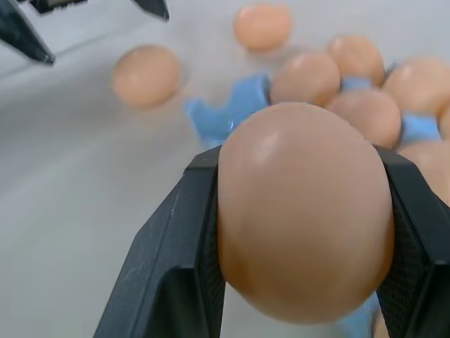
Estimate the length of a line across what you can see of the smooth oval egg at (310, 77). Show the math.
Actual span ≈ 4.0 cm
Endpoints: (275, 76), (340, 79)
Span in pixels = √((340 - 275)² + (79 - 76)²) = 65 px
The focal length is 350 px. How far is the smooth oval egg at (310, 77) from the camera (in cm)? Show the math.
Depth = focal length × actual span / span in pixels = 350 × 4.0 / 65 = 21.5 cm
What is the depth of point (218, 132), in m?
0.205
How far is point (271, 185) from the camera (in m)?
0.064
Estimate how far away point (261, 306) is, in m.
0.067
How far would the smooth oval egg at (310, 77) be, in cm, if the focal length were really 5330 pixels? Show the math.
Depth = focal length × actual span / span in pixels = 5330 × 4.0 / 65 = 328.0 cm
